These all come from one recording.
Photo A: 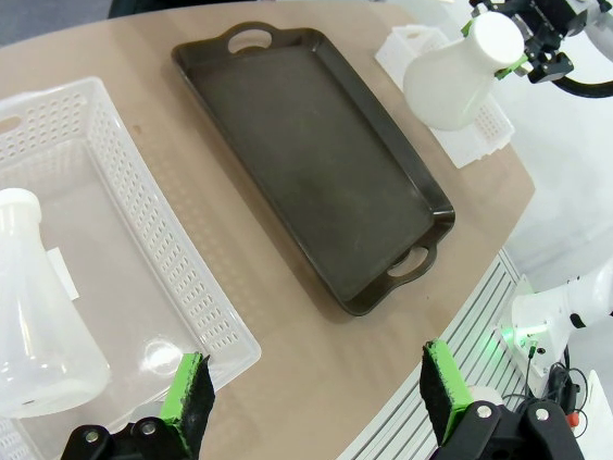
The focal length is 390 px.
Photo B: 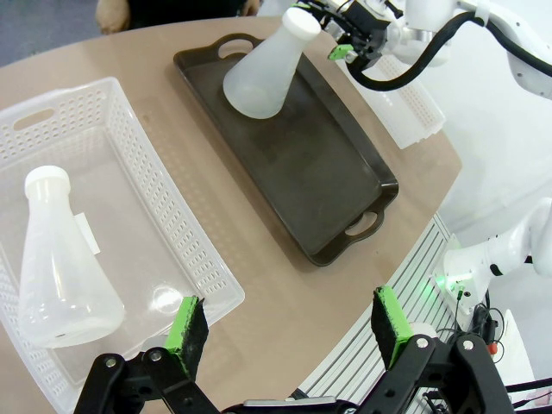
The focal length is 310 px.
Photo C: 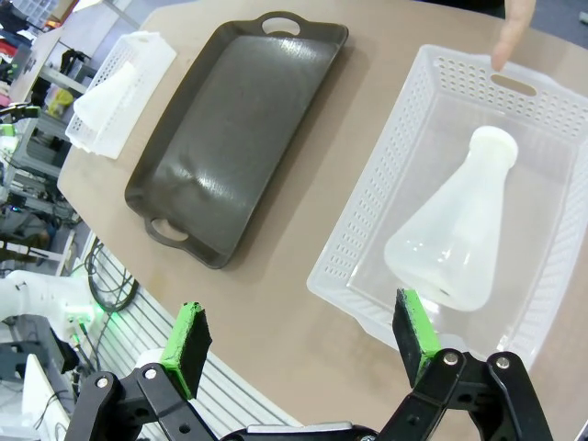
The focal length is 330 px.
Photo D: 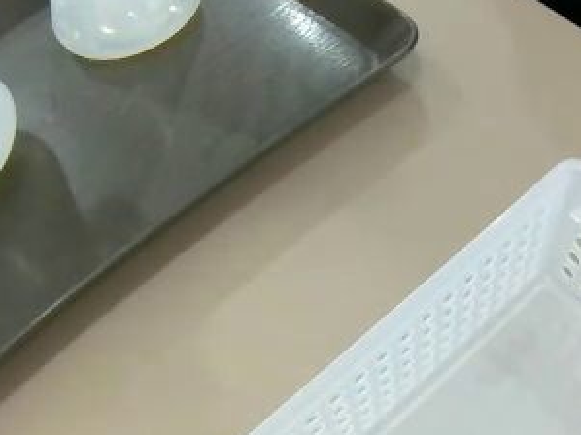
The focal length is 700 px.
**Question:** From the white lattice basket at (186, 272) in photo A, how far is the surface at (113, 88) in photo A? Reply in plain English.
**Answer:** Around 24.5 cm, point to point.

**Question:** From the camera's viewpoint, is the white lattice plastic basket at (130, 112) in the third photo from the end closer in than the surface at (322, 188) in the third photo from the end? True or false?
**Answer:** true

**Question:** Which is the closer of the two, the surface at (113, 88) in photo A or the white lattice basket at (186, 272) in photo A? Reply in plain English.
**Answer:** The white lattice basket at (186, 272) in photo A is closer.

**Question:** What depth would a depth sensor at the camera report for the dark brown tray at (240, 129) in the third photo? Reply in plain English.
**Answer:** 48.7 cm or so.

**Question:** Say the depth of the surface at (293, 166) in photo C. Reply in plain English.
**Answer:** 43.5 cm, roughly.

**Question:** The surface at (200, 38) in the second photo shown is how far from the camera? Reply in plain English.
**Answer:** I'd say 49.2 cm.

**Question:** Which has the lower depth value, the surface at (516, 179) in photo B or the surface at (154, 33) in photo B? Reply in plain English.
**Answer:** The surface at (154, 33) in photo B is nearer the lens.

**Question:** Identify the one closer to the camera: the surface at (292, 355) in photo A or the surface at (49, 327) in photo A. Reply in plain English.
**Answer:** That would be the surface at (49, 327) in photo A.

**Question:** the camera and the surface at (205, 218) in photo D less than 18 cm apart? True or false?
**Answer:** false

